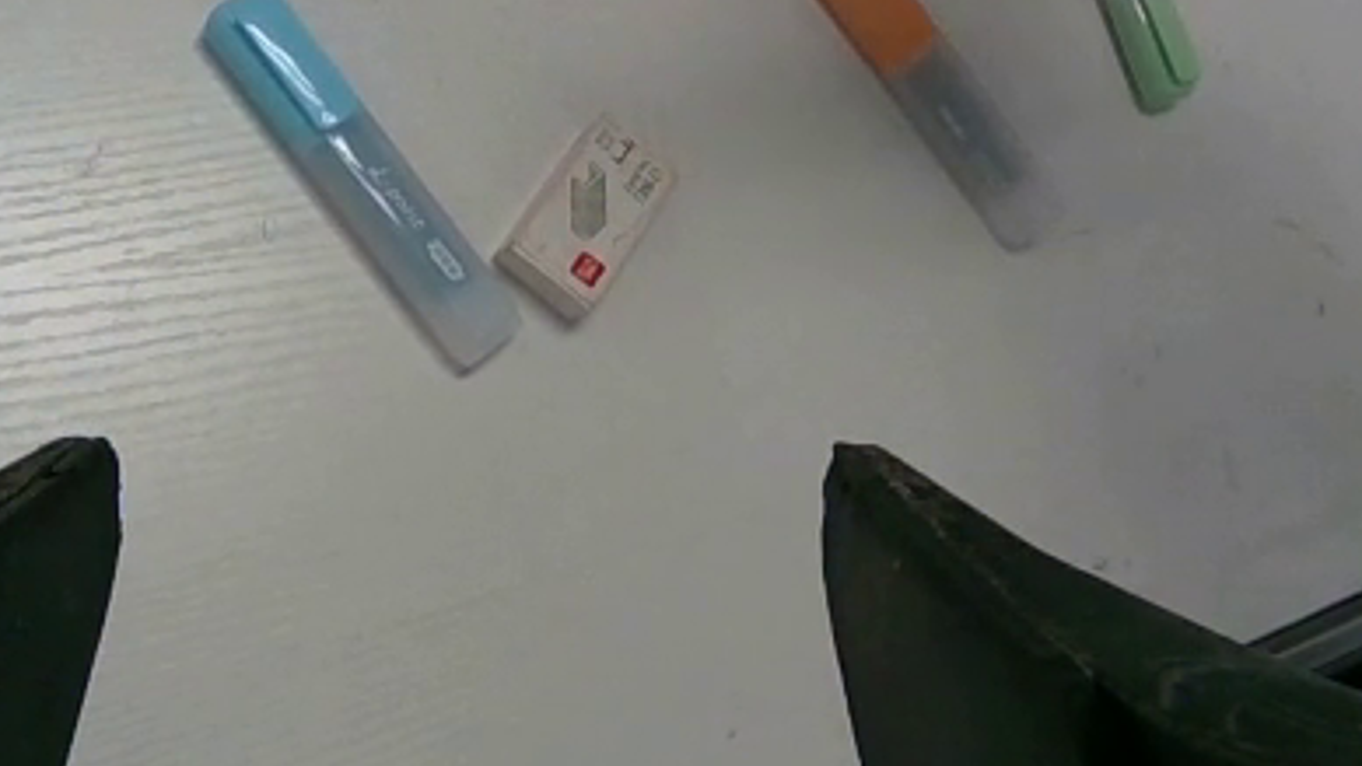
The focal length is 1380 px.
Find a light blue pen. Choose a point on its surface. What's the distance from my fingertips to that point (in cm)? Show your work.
Where the fingertips would meet: pixel (463, 472), depth ≈ 14.9 cm
Light blue pen: pixel (264, 43), depth ≈ 36.3 cm
Forward = object depth - fingertip depth = 36.3 - 14.9 = 21.4 cm
Right of the fingertips ≈ -6.0 cm
Down from the fingertips ≈ -8.9 cm
Total distance = sqrt(forward^2 + right^2 + down^2) = sqrt(21.4^2 + (-6.0)^2 + (-8.9)^2) = 23.9 cm
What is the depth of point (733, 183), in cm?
43.5
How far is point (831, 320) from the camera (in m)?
0.438
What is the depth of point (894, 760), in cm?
12.0
